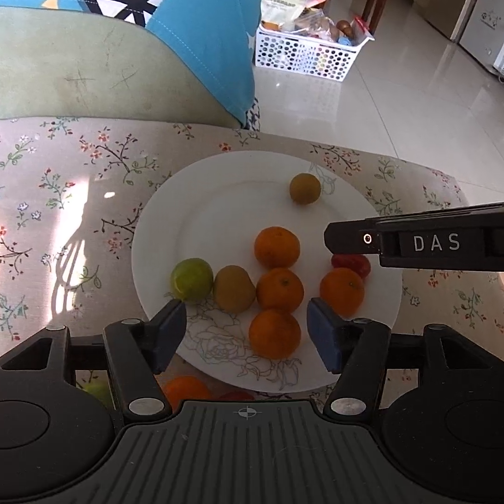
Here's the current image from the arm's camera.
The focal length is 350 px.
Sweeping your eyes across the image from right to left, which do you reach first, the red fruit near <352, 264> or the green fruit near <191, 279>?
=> the red fruit
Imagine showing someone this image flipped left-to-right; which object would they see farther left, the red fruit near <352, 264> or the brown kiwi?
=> the red fruit
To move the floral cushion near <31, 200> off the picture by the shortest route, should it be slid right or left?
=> left
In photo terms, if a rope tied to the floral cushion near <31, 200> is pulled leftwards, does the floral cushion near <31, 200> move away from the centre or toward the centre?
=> away from the centre
